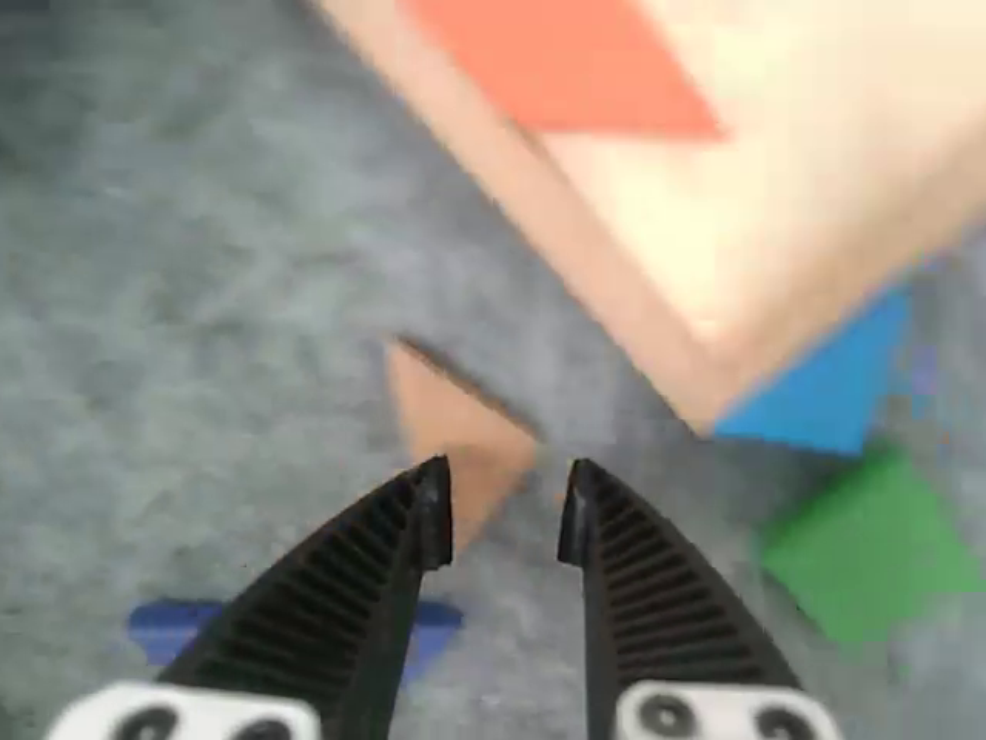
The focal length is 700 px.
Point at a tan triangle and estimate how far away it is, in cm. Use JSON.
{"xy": [455, 432], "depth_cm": 12.7}
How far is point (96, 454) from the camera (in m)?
0.13
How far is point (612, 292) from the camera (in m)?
0.12
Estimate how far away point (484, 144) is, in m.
0.11
